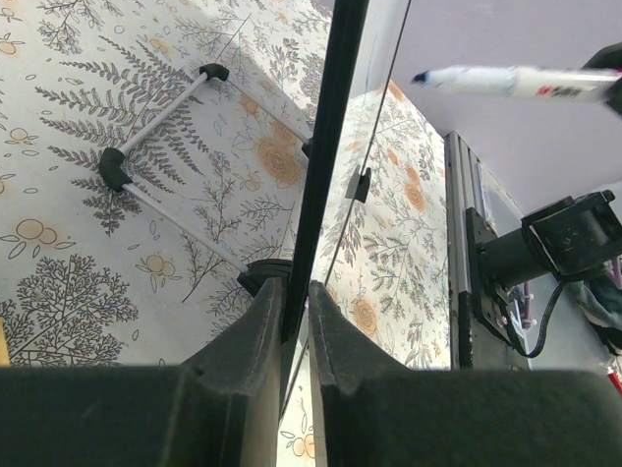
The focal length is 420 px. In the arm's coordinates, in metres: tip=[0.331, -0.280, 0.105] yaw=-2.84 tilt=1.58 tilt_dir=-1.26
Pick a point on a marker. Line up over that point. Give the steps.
Marker: at (513, 82)
Where the gripper would land: (173, 371)
Offset right in the picture ≈ 0.016 m
Offset up in the picture ≈ 0.040 m
Picture right, in the arm's axes = (cos(yaw), sin(yaw)) = (cos(-2.84), sin(-2.84)) = (-0.955, -0.297)
Picture up, in the arm's axes = (-sin(yaw), cos(yaw)) = (0.297, -0.955)
Move = offset right × picture right + offset up × picture up = 0.016 × (-0.955, -0.297) + 0.040 × (0.297, -0.955) = (-0.003, -0.043) m
Target = tip + move = (0.331, -0.280) + (-0.003, -0.043) = (0.328, -0.323) m
Length of the move = √((-0.003)² + (-0.043)²) = 0.043 m
Already lined up (within 0.02 m)? 0.043 ≥ 0.02, so no
